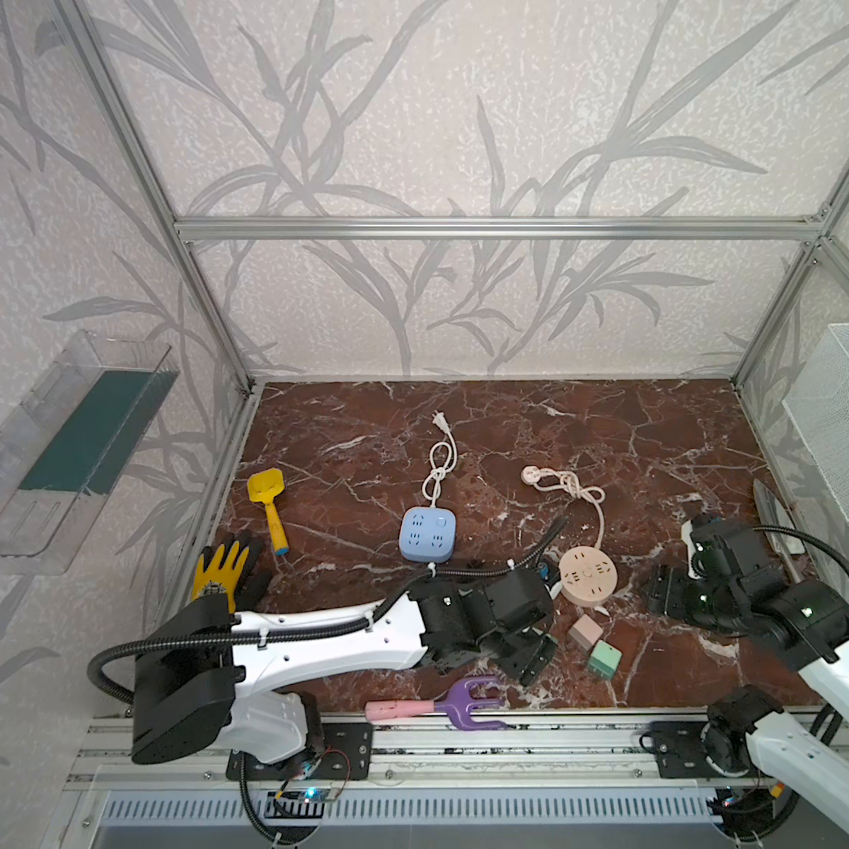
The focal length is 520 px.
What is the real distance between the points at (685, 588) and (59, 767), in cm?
90.2
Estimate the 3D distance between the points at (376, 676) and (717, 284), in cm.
100.0
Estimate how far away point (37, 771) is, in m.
0.69
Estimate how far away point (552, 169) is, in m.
0.91
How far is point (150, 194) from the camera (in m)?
0.89
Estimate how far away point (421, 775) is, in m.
0.74
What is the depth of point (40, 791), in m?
0.69
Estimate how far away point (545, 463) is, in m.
1.09
